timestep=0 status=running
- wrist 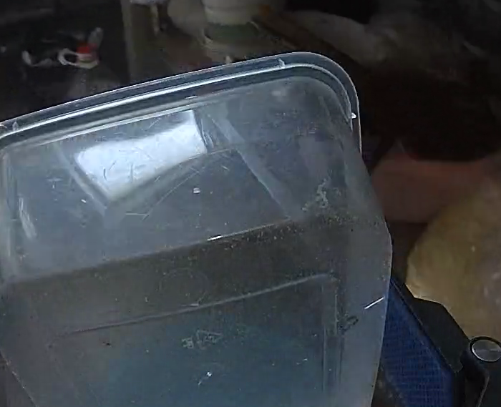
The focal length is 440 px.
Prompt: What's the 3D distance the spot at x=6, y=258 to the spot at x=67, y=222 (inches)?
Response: 0.5 inches

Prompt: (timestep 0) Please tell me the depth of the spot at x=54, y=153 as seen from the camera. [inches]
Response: 3.4 inches

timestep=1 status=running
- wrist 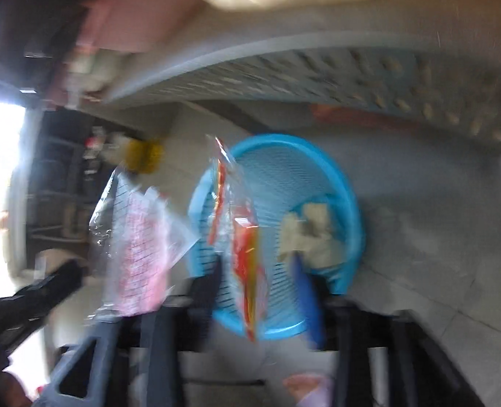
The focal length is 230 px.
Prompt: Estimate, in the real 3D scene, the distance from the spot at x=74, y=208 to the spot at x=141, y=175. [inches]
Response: 28.3 inches

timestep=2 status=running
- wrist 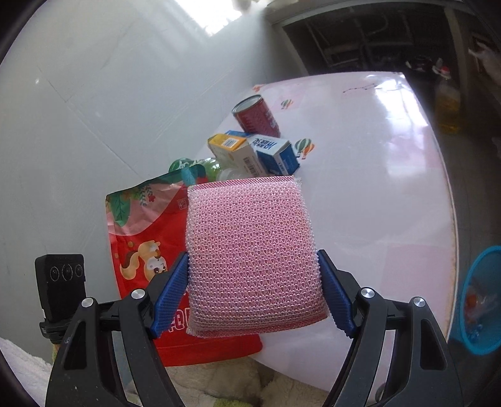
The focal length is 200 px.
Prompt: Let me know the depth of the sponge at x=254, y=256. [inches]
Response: 3.8 inches

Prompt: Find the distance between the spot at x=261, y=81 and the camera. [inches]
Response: 30.8 inches

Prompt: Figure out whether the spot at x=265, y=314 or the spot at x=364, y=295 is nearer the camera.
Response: the spot at x=364, y=295

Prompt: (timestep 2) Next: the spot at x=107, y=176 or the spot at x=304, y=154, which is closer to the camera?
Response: the spot at x=304, y=154

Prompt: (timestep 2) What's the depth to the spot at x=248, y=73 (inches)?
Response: 28.4 inches

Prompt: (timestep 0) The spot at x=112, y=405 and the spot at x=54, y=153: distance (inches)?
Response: 2.2 inches

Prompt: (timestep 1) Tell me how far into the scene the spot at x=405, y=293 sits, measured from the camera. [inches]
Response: 11.9 inches

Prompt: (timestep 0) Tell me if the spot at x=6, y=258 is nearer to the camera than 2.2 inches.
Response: no

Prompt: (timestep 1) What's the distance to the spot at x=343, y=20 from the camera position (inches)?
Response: 2.6 inches

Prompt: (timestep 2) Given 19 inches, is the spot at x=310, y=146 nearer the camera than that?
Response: yes

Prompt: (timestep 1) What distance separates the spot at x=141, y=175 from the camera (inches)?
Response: 43.0 inches

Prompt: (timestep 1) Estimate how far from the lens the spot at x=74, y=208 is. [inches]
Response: 48.9 inches

